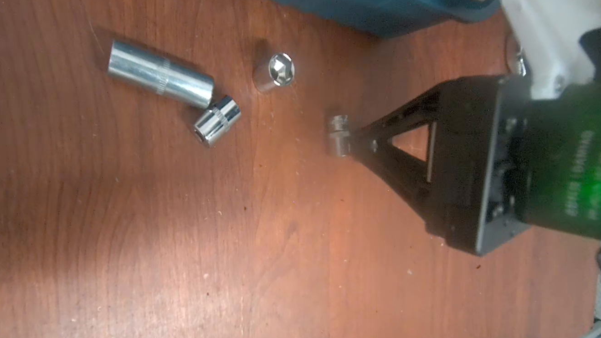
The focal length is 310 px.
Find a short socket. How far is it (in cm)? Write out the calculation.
Pixel: (217, 121)
Edges: (200, 137), (235, 102)
Span in pixels = sqrt((235 - 200)^2 + (137 - 102)^2) = 49 px
Actual span ≈ 2.6 cm
Distance from the camera = focal length * actual span / span in pixels = 310 * 2.6 / 49 = 16.4 cm
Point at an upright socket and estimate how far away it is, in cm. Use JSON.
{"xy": [276, 71], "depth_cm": 17.1}
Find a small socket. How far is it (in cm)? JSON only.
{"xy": [338, 135], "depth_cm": 20.6}
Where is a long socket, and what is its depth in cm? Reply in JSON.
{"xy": [160, 73], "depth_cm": 14.5}
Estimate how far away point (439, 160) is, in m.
0.14
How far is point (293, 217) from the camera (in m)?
0.20
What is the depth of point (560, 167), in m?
0.12
